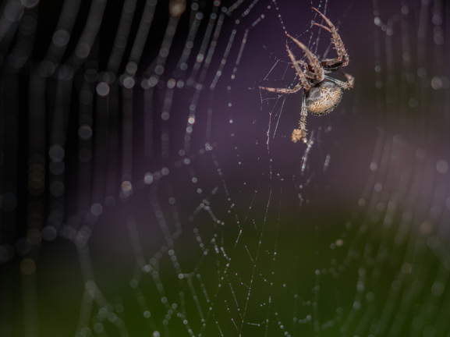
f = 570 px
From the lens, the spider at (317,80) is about 10.3cm away.
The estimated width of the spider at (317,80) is 1.6cm.
